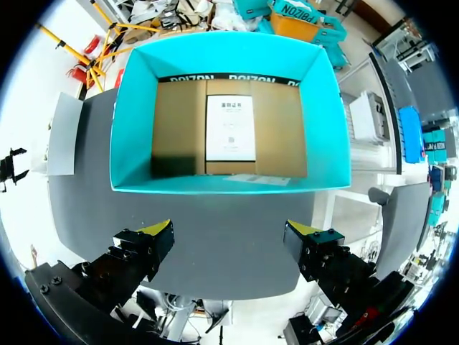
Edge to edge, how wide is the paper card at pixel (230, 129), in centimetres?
Best guess: 11.4 centimetres.
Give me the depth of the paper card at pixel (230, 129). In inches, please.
Roughly 13.7 inches.
